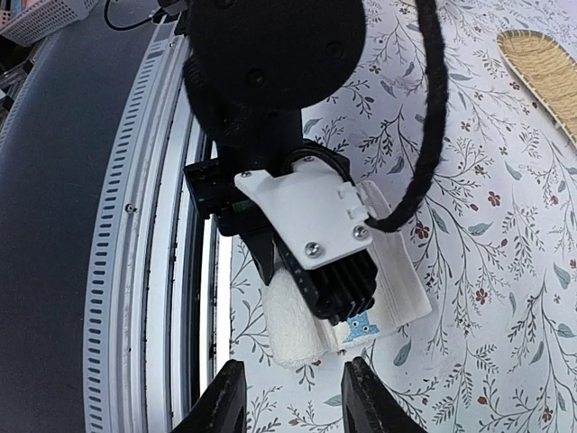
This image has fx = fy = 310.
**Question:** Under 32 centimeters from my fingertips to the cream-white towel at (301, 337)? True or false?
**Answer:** true

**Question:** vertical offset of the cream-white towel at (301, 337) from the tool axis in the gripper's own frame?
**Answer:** 9.0 centimeters down

